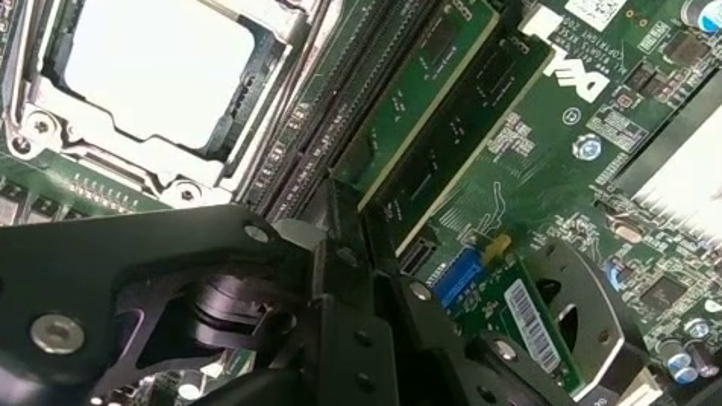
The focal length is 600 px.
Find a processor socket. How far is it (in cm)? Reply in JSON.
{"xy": [160, 56], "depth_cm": 16.0}
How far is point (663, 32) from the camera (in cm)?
15.9
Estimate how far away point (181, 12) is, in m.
0.154
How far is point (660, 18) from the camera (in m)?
0.157
